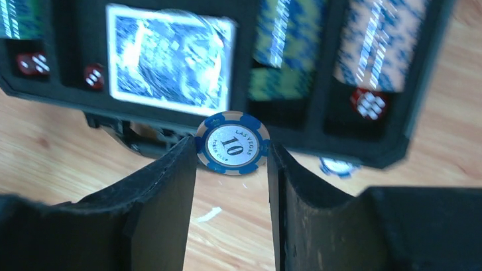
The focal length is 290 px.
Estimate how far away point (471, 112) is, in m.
0.214
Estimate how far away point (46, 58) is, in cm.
22.5
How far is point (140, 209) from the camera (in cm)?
6.4
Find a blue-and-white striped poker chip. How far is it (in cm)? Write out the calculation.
Pixel: (333, 169)
Edges: (320, 165), (354, 171)
Size in pixels = √((354 - 320)² + (171 - 165)²) = 35 px
Physical size ≈ 2.9 cm
Depth = focal length × physical size / size in pixels = 290 × 2.9 / 35 = 24.0 cm
